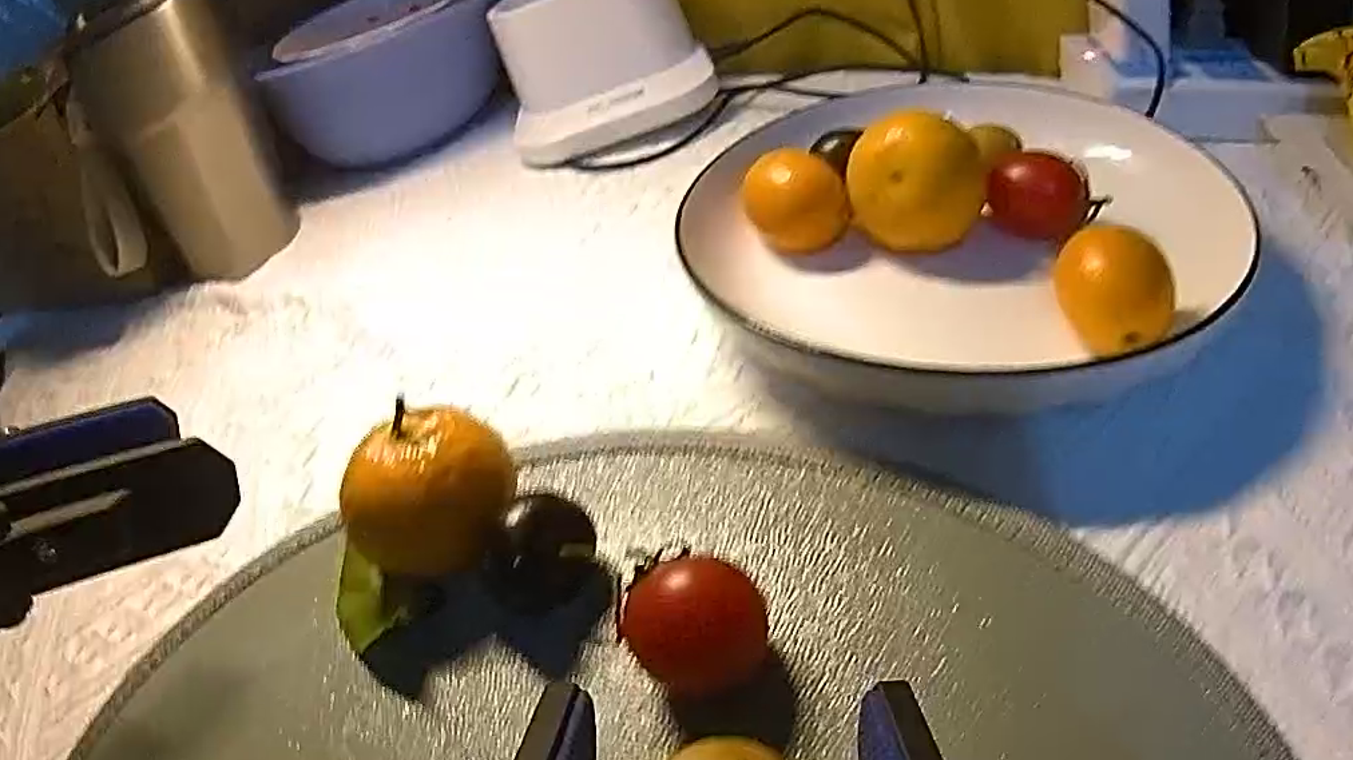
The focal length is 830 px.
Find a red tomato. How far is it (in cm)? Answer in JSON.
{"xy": [694, 612], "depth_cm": 15.0}
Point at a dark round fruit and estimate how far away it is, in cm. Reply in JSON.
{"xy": [538, 562], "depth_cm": 17.2}
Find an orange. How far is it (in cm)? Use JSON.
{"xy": [1110, 274], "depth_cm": 18.6}
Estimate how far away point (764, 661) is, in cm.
16.7
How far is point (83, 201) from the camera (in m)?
0.296
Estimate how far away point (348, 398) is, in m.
0.264
